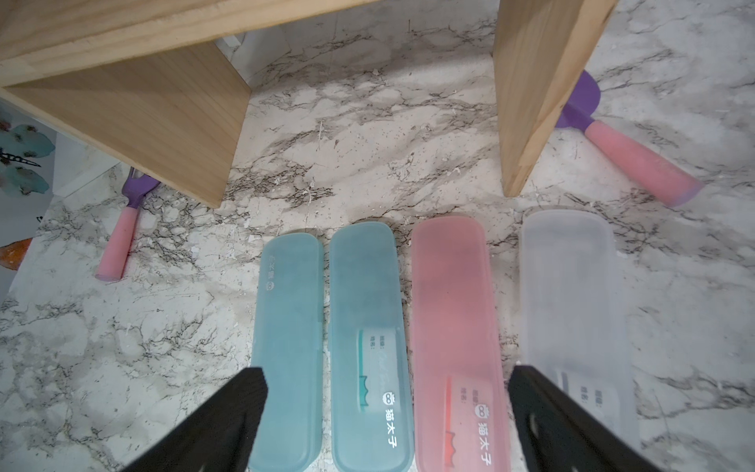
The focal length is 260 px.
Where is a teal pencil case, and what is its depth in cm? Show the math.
Position in the image: (287, 345)
Edges: (252, 351), (322, 353)
Apparent span = √((322 − 252)² + (353 − 351)²) = 70 px
Actual span ≈ 7.8 cm
Depth = focal length × actual span / apparent span = 260 × 7.8 / 70 = 29.0 cm
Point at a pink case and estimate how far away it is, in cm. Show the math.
Position in the image: (460, 390)
Edges: (412, 347), (498, 342)
Apparent span = √((498 − 412)² + (347 − 342)²) = 86 px
Actual span ≈ 7.8 cm
Depth = focal length × actual span / apparent span = 260 × 7.8 / 86 = 23.6 cm
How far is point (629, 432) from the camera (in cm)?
19.7
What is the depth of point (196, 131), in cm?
33.9
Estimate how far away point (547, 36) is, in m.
0.159
